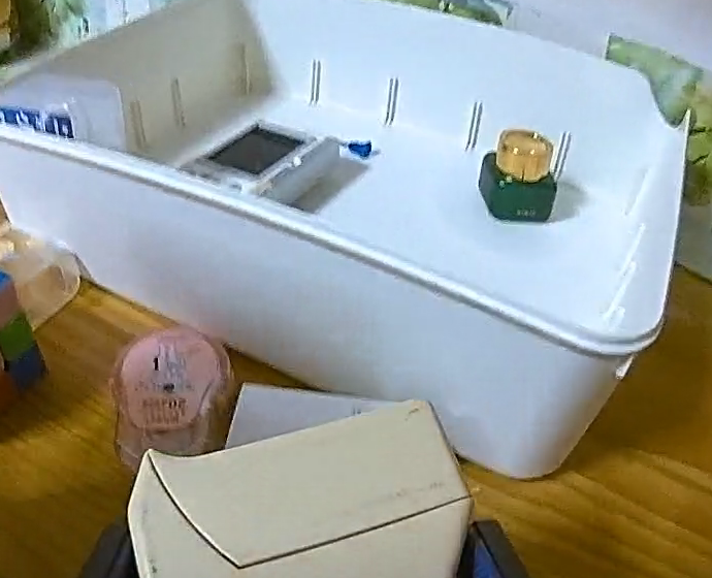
If you measured straight from the spot at pixel (529,414) to the spot at pixel (572,21) with a ruler, what would you get? roughly 26.1cm
Distance of the spot at pixel (529,414) from camera < 45cm? yes
What's the distance from my viewpoint to the spot at pixel (123,232)? roughly 24.8cm
Please tell me the depth of the spot at pixel (87,212) as seen from the camera. roughly 25.2cm
Range to the spot at pixel (427,190)? roughly 37.1cm
quick q: the spot at pixel (228,407) farther from cam than the spot at pixel (572,21)? no
How far off is the spot at pixel (586,349) from whoever took this picture? roughly 16.5cm
